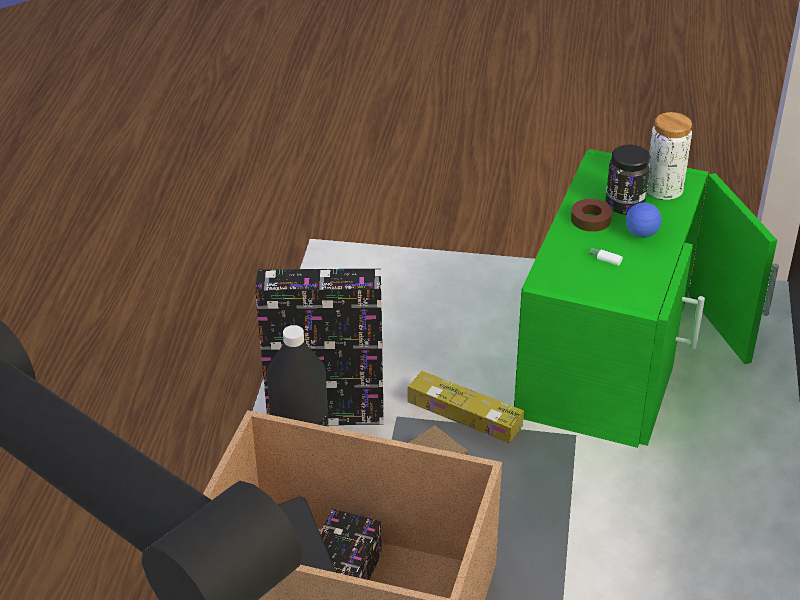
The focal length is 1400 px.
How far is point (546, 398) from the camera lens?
2285 mm

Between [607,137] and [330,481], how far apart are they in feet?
8.028

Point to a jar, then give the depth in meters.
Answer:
(669,155), 2.281 meters

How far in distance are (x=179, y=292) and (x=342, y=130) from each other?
2.895 feet

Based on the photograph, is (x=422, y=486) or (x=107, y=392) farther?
(x=107, y=392)

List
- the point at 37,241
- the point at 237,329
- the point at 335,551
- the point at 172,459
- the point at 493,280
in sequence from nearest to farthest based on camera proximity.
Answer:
the point at 335,551, the point at 493,280, the point at 172,459, the point at 237,329, the point at 37,241

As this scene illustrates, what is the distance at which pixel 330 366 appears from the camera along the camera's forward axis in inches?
88.13

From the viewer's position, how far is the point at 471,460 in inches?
77.11

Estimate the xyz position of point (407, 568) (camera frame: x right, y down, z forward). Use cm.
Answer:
(1.1, 40.1, 208.7)

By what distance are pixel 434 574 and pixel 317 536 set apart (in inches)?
8.09

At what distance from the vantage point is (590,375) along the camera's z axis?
222.0cm

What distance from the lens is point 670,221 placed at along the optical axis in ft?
7.544

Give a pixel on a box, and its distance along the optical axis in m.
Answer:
(465, 406), 2.303 m

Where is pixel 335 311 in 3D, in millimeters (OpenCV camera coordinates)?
(-100, 18, 2165)

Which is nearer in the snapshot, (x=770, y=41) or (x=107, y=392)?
(x=107, y=392)

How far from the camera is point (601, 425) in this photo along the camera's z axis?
7.475 ft

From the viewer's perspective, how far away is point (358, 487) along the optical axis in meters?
2.060

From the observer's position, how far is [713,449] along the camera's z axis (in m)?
2.277

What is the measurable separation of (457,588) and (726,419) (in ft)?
2.423
